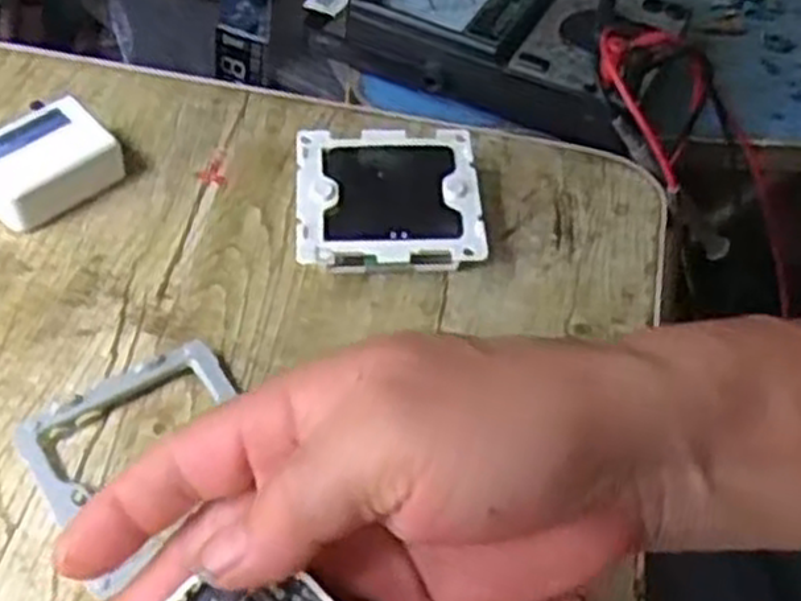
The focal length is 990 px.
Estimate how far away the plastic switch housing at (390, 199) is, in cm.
45.9
